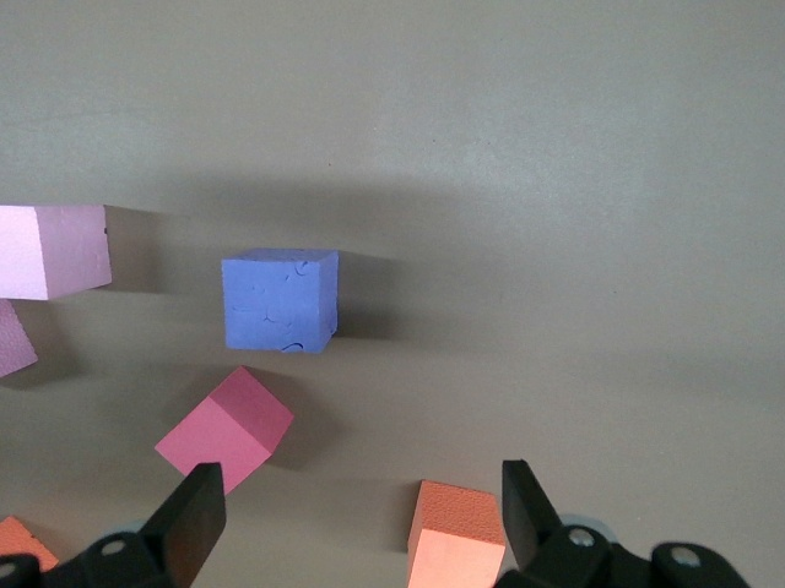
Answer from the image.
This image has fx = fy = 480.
Q1. how much further does the gripper need to advance to be level with the orange block at pixel (458, 551)
(Unit: inches) No need to be exact.
A1. 6 in.

Q2. What left-right shift would put the TCP in line with the orange block at pixel (458, 551) (inches)? No need to be exact.
A2. 2 in right.

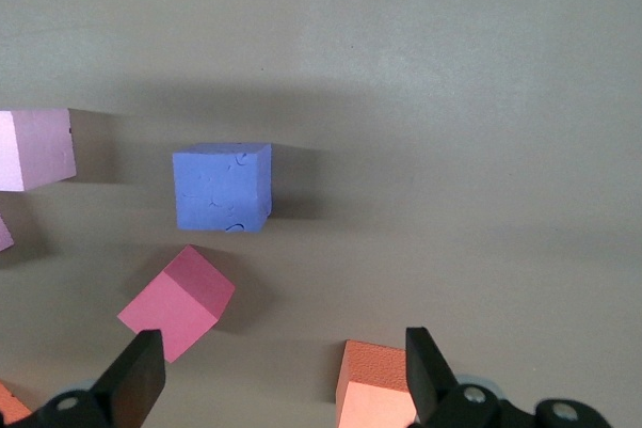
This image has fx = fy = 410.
Q3. how much further does the gripper need to advance to be level with the orange block at pixel (379, 396)
(Unit: inches) No need to be exact.
A3. 6 in.

Q4. What left-right shift would put the TCP in line with the pink block at pixel (177, 301) (inches)? No need to be exact.
A4. 4 in left.

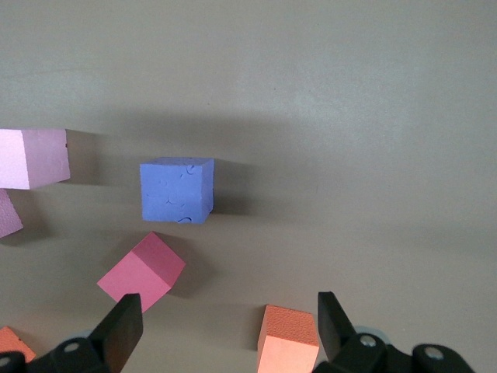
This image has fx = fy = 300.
Q5. how much further does the gripper need to advance to be level with the orange block
(Unit: inches) No need to be exact.
A5. 6 in.

Q6. What left-right shift would put the TCP in line with the orange block (inches)? No need to be exact.
A6. 2 in right.

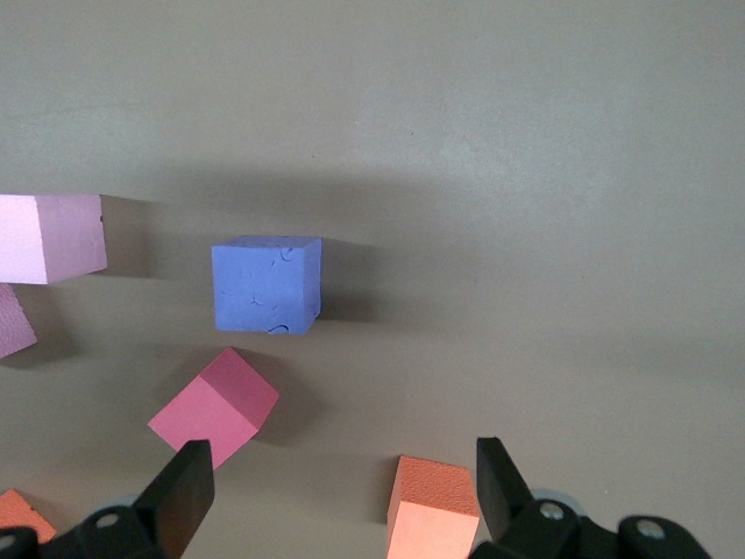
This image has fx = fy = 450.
Q7. how much further does the gripper need to advance to be level with the red block at pixel (215, 408)
(Unit: inches) No need to be exact.
A7. 6 in.

Q8. What left-right shift would put the TCP in line with the red block at pixel (215, 408) (inches)? No need to be exact.
A8. 4 in left.

